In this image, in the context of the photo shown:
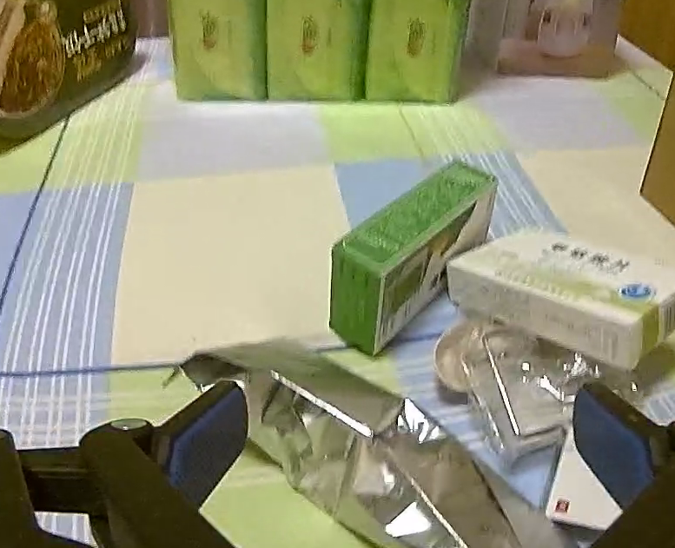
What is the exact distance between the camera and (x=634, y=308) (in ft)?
0.88

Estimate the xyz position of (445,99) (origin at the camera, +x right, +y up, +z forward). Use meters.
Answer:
(0.092, 0.152, 0.545)

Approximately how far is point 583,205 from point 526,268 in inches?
5.78

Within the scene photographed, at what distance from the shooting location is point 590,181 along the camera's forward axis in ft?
1.53

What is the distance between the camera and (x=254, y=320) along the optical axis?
1.131 feet

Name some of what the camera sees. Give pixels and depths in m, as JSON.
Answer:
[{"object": "checked tabletop", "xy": [78, 221], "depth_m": 0.400}, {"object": "silver foil pouch", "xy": [356, 465], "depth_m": 0.232}]

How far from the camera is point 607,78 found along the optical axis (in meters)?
0.63

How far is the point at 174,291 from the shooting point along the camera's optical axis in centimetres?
35.9

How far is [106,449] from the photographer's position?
0.306ft

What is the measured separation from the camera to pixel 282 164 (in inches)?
18.24

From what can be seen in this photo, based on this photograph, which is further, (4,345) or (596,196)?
(596,196)

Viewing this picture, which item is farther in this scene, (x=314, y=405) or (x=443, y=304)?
(x=443, y=304)

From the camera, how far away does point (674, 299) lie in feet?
0.91

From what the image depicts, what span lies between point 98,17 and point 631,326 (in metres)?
0.49

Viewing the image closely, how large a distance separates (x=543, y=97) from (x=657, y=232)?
0.21 metres

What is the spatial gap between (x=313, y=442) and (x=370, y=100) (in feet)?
1.21

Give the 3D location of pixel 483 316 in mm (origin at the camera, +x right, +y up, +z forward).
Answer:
(76, -23, 336)

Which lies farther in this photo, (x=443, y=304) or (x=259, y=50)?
(x=259, y=50)
